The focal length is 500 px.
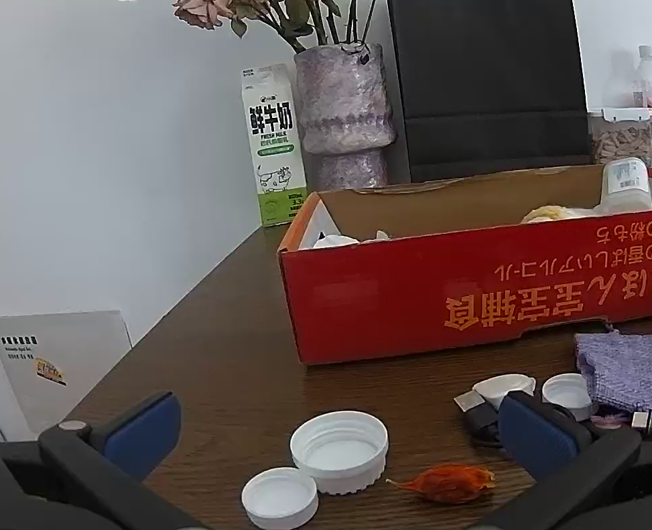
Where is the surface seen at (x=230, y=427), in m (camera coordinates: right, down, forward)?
(-0.051, 0.085, 0.251)

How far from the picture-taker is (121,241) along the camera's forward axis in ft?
2.949

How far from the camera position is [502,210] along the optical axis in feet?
1.587

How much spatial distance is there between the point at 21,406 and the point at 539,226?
128.9 cm

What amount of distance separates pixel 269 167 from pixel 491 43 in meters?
0.360

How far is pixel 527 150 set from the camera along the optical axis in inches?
24.95

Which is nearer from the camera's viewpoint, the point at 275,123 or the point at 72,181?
the point at 275,123

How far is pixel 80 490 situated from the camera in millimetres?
71

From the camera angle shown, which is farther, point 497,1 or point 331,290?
point 497,1

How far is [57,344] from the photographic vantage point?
99.8cm

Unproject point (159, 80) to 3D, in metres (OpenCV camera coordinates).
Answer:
(-0.290, -0.320, 0.795)

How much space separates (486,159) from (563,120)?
0.406 ft

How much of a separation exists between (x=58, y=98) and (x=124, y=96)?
0.156m

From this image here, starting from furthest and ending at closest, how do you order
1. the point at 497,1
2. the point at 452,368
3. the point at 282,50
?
the point at 282,50 → the point at 497,1 → the point at 452,368

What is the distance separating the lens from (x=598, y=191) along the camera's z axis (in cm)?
46.7

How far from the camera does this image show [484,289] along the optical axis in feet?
0.890

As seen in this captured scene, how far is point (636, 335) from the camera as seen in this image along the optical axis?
10.37 inches

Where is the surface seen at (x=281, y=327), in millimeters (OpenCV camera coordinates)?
(-33, 46, 371)

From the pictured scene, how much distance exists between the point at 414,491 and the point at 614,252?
0.601 ft

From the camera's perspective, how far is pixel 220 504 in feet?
0.639

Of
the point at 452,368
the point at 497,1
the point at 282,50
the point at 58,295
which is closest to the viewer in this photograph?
the point at 452,368

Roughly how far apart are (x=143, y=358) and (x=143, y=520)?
30.5 cm

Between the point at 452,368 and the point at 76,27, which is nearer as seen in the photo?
the point at 452,368
